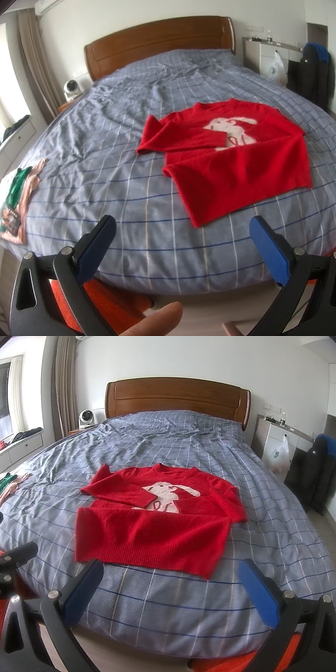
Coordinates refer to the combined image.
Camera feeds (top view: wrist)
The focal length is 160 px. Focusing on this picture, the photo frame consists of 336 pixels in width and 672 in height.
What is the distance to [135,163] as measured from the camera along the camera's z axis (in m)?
0.38

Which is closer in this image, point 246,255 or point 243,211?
point 246,255

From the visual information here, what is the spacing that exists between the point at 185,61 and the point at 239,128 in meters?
1.14

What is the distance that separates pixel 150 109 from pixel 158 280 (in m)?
0.56

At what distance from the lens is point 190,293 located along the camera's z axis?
20.8 centimetres

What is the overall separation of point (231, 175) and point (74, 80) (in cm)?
230.8

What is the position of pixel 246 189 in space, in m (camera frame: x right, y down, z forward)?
(0.139, 0.039, 0.259)

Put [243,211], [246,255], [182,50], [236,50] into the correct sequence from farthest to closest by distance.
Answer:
[236,50]
[182,50]
[243,211]
[246,255]

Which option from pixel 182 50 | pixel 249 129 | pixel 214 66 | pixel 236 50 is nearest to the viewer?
pixel 249 129

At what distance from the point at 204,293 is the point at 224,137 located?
13.50 inches

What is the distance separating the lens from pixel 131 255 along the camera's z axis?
24.1 centimetres

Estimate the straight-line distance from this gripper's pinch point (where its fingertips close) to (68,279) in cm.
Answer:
10.0

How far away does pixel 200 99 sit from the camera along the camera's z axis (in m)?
0.58

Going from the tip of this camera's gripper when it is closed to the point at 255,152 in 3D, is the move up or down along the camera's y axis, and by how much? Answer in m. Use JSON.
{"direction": "up", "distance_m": 0.072}

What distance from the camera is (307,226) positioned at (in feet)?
0.64

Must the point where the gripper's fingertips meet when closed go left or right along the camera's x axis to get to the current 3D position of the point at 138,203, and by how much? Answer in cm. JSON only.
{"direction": "left", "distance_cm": 6.9}

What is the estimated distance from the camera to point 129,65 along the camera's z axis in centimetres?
139.3

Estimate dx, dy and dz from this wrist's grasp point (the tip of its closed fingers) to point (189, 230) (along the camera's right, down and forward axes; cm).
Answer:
(2.4, 6.4, 11.8)

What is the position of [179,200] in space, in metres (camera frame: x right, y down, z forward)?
(0.021, 0.059, 0.281)

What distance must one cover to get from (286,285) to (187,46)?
1.94 metres

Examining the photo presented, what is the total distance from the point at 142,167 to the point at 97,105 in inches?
26.80

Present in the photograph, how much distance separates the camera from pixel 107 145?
474 millimetres

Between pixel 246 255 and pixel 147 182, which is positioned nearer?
pixel 246 255

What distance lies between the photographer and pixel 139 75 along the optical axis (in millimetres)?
1210

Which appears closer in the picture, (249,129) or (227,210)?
(227,210)

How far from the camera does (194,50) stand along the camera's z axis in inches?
51.22

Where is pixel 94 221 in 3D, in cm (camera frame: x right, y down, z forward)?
(-15.0, 10.6, 28.4)
